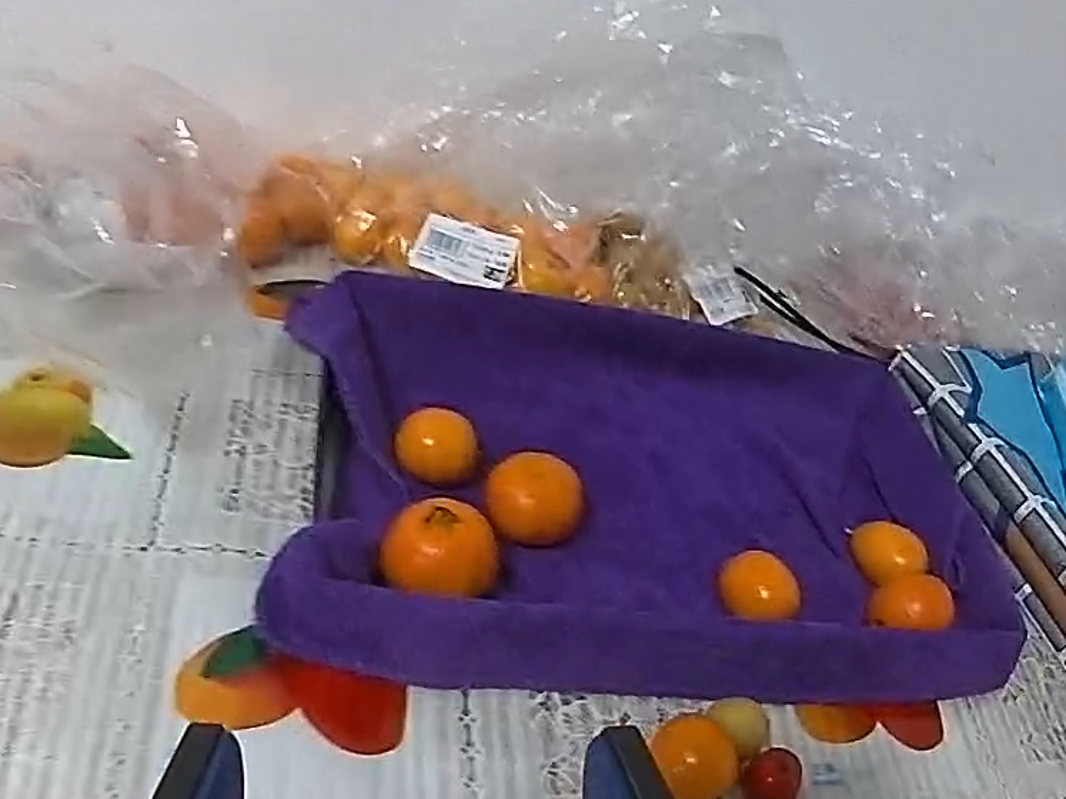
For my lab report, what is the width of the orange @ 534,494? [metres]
About 0.040 metres, judging by the image.
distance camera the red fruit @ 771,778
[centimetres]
29.0 centimetres, roughly.
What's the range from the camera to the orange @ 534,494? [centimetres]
35.1 centimetres or so.
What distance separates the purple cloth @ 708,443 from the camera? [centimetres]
The purple cloth @ 708,443 sits about 43.6 centimetres away.
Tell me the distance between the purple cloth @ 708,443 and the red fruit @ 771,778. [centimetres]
approx 19.9 centimetres
